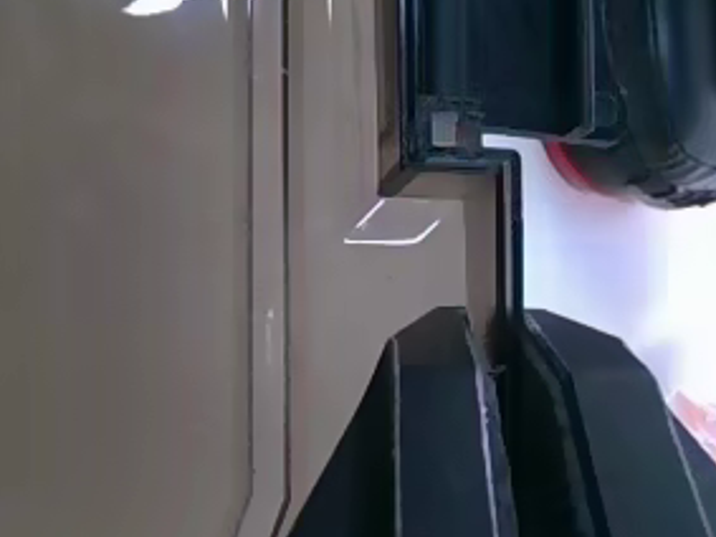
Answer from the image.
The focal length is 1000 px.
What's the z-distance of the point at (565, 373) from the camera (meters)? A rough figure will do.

0.08 m

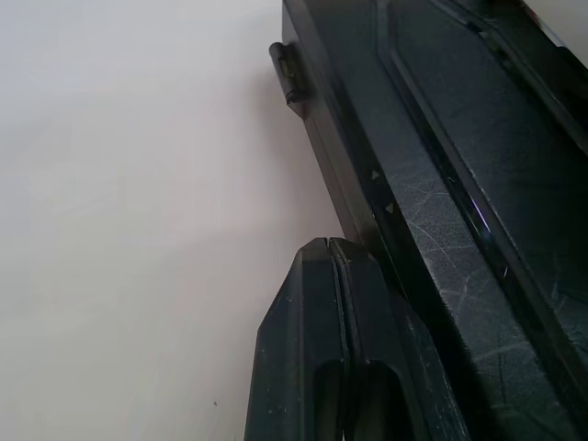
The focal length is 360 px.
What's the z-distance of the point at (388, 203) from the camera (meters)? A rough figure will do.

0.08 m

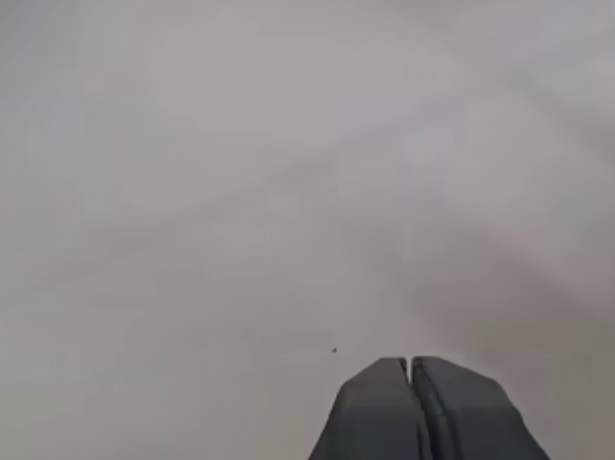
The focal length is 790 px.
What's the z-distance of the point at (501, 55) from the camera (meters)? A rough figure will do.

0.25 m

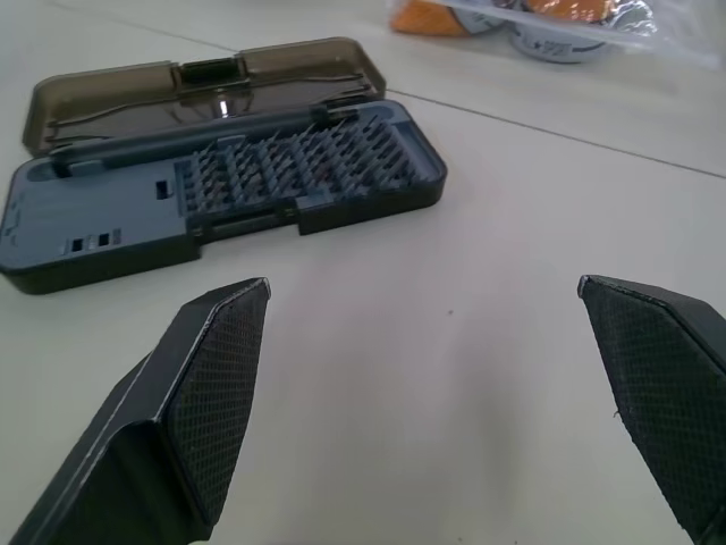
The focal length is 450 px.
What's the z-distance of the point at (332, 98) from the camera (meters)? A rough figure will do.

0.27 m

